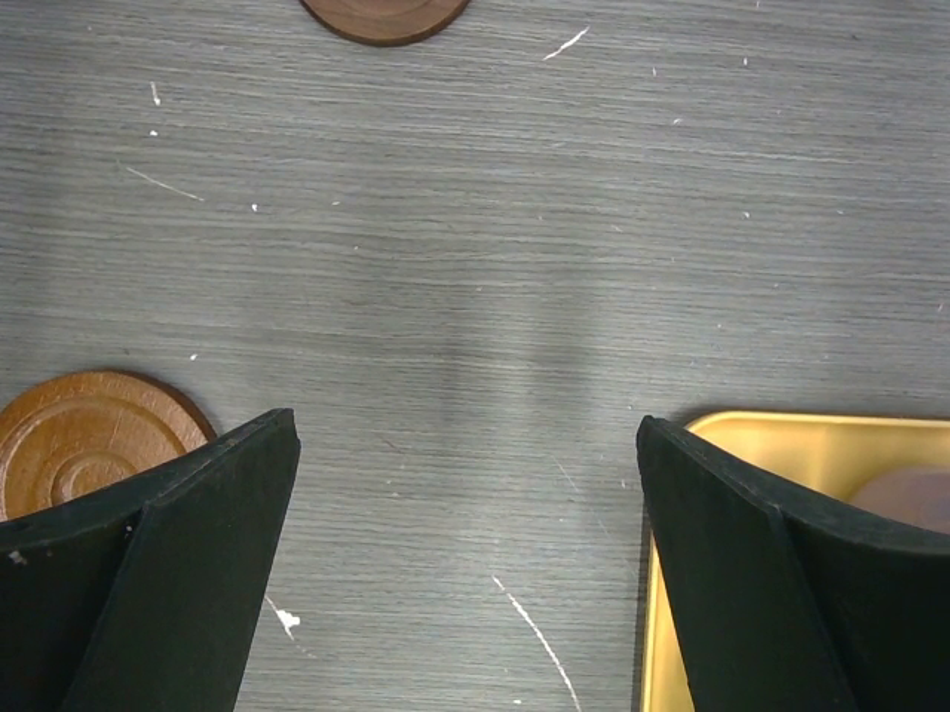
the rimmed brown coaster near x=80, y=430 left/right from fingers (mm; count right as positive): -171
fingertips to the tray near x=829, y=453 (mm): 206
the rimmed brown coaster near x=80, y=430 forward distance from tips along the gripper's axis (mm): 53
